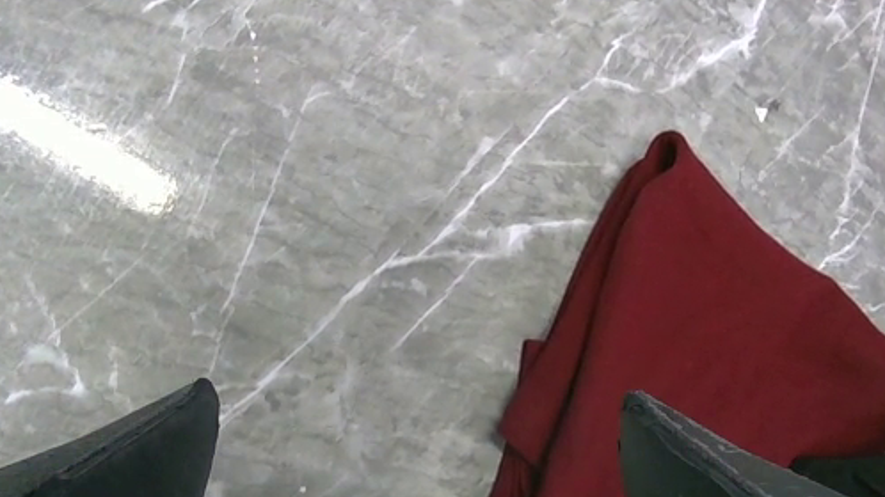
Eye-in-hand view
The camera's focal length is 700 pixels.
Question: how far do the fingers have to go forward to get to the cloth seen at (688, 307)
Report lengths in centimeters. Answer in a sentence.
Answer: Along the gripper's pointing direction, the cloth seen at (688, 307) lies ahead of the fingertips by 15.9 centimeters.

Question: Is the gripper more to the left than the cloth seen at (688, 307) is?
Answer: Yep

